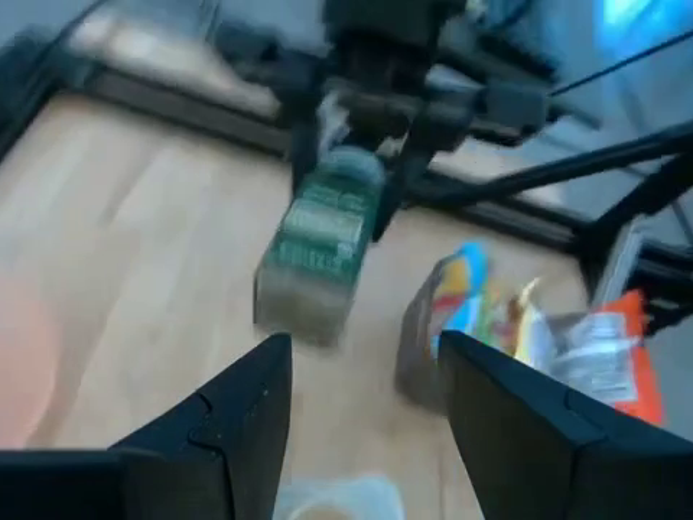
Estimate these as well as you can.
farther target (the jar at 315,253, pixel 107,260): pixel 107,260
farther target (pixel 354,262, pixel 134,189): pixel 134,189
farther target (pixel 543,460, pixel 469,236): pixel 469,236
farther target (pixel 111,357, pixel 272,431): pixel 111,357
